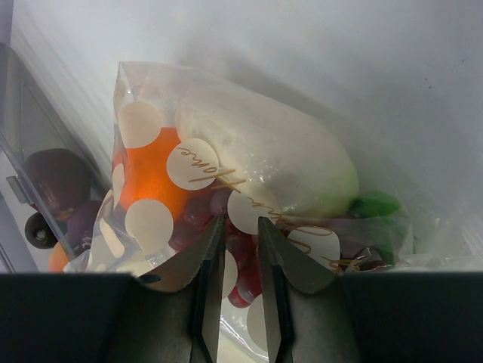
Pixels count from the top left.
Q1. Looking at the image, how far left or right of the fingertips is the orange @ 148,181 (mm)?
A1. left: 50

Q2. how far ahead along the gripper direction is the orange @ 148,181
Use mm.
A2. 22

